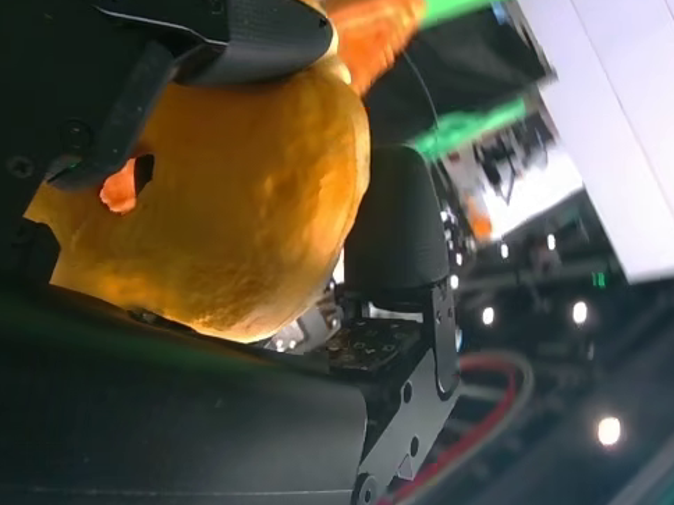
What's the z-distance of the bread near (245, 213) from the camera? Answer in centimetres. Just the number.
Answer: 10.2
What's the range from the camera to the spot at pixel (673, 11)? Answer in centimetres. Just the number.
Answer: 203.2
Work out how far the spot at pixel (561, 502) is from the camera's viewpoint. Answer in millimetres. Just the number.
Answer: 3255
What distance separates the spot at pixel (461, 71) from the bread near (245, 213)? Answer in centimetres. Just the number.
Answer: 101.1
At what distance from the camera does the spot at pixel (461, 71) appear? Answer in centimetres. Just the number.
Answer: 101.8
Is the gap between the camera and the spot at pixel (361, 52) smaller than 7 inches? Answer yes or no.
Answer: no
